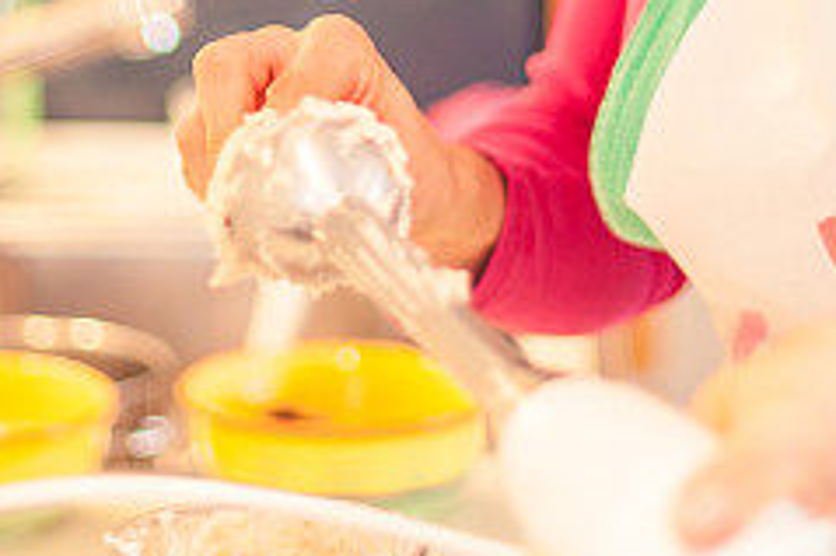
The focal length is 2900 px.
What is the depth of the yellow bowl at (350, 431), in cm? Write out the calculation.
Opposite edges: (183, 425), (482, 425)
Actual size ≈ 15.6 cm
Size in the image = 482 − 183 = 299 px
Depth = focal length × actual size ÷ size in the image = 2900 × 15.6 ÷ 299 = 151.3 cm
